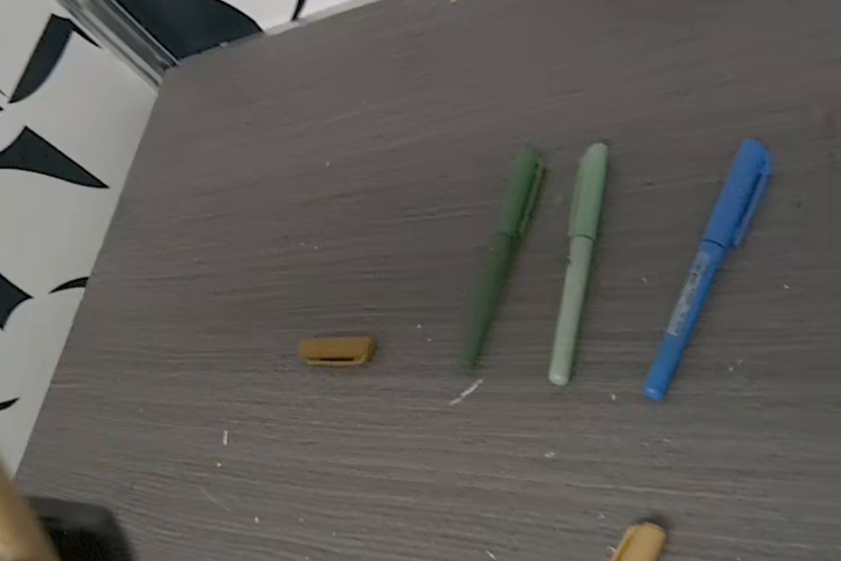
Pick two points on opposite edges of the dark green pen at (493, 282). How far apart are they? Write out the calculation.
Real size ≈ 13.4 cm
Opposite edges: (468, 367), (534, 152)
Size in pixels = √((534 - 468)² + (367 - 152)²) = 225 px
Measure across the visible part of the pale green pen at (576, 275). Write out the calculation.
Real size ≈ 13.7 cm
Opposite edges: (561, 385), (596, 143)
Size in pixels = √((596 - 561)² + (385 - 143)²) = 245 px
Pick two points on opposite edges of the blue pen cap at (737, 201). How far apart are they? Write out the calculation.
Real size ≈ 5.6 cm
Opposite edges: (719, 245), (763, 144)
Size in pixels = √((763 - 719)² + (245 - 144)²) = 110 px
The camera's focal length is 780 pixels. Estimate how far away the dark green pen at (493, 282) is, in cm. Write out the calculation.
Distance from the camera = focal length · real size / size in pixels = 780 · 13.4 / 225 = 46.5 cm
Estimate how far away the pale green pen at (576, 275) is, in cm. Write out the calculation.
Distance from the camera = focal length · real size / size in pixels = 780 · 13.7 / 245 = 43.6 cm
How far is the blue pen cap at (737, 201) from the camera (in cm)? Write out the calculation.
Distance from the camera = focal length · real size / size in pixels = 780 · 5.6 / 110 = 39.7 cm
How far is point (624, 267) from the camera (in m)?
0.428
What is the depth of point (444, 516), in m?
0.424
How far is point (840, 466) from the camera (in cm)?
32.7
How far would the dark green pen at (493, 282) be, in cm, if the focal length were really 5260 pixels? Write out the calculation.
Distance from the camera = focal length · real size / size in pixels = 5260 · 13.4 / 225 = 313.3 cm
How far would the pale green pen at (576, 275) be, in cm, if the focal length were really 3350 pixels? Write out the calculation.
Distance from the camera = focal length · real size / size in pixels = 3350 · 13.7 / 245 = 187.3 cm
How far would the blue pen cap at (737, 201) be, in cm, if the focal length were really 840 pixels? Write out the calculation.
Distance from the camera = focal length · real size / size in pixels = 840 · 5.6 / 110 = 42.8 cm
